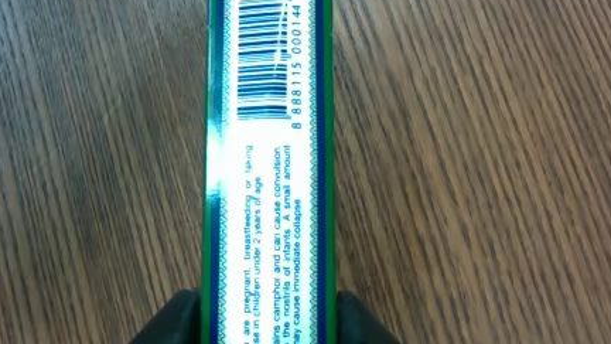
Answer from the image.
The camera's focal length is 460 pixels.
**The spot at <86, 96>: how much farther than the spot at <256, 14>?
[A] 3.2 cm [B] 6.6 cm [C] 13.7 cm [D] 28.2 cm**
[A] 3.2 cm

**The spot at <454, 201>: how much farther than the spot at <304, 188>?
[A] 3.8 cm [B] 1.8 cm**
[A] 3.8 cm

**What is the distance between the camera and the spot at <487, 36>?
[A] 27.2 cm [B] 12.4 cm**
[B] 12.4 cm

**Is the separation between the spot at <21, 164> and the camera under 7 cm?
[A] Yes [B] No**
[B] No

